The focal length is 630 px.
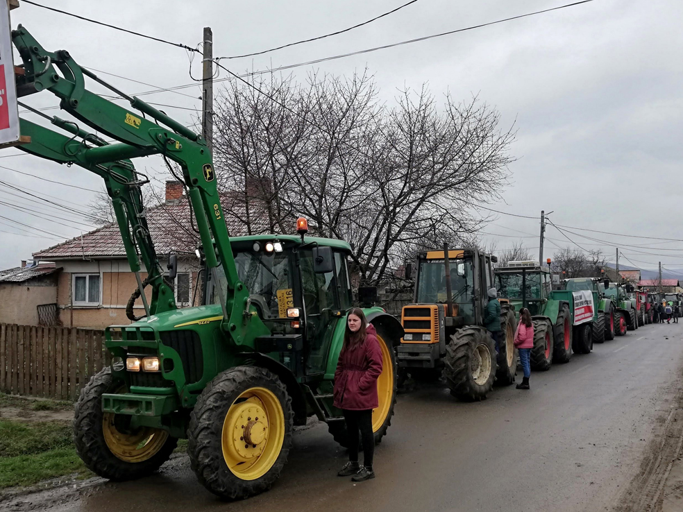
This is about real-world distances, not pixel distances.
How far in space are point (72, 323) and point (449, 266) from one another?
1551 cm

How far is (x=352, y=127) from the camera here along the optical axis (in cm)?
1403

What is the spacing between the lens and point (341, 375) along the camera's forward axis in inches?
250

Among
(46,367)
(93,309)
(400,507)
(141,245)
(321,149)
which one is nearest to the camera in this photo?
(400,507)

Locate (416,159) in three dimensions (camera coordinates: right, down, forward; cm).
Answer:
(175, -227, 1473)

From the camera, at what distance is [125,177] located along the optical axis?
6.38m

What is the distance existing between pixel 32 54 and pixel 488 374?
8.77 m

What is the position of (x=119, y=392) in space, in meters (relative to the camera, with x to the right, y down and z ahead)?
(-2.23, 1.37, 6.29)

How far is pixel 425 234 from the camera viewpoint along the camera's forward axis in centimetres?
1544

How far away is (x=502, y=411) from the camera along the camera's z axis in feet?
31.8

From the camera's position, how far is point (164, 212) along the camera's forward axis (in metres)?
15.4

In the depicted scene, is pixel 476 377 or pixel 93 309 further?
pixel 93 309

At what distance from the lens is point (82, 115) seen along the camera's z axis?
17.3ft

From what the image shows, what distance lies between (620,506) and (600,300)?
20720 millimetres

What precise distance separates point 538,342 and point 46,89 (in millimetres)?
11833

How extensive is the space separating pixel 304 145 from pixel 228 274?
7.82 meters

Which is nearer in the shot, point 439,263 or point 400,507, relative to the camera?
point 400,507

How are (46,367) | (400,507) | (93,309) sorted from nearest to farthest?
(400,507) < (46,367) < (93,309)

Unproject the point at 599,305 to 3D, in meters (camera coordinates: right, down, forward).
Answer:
(9.84, 1.89, 24.05)

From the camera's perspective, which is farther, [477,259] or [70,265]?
[70,265]

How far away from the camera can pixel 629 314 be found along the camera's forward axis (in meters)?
30.0

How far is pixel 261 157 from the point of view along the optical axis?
13.0 m

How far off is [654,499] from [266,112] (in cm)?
1013
